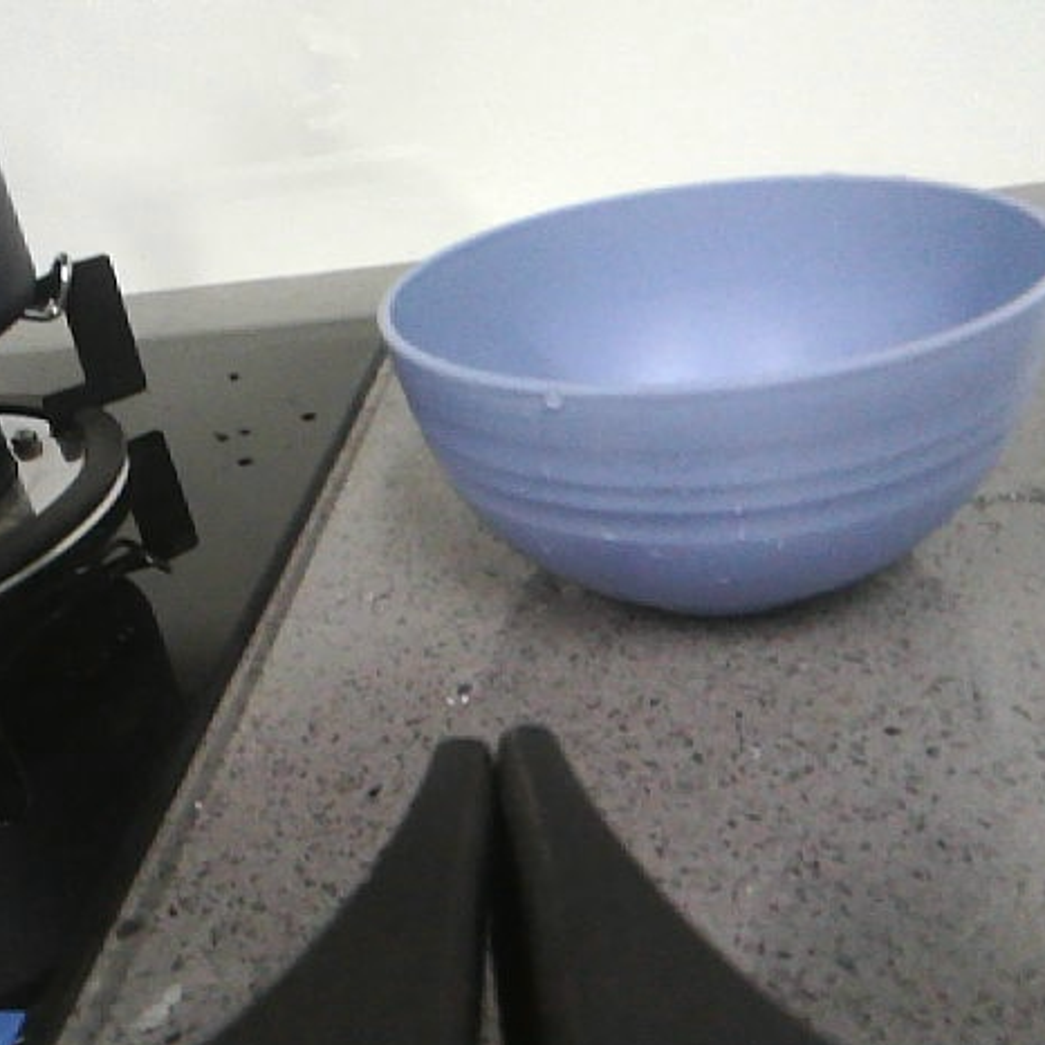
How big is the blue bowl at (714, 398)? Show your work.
Physical size ≈ 12.2 cm
Edge pixels: (425, 435), (1037, 359)
Apparent size = √((1037 - 425)² + (435 - 359)²) = 617 px
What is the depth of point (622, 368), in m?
0.336
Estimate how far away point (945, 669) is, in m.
0.229
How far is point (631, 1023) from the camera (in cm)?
6.5
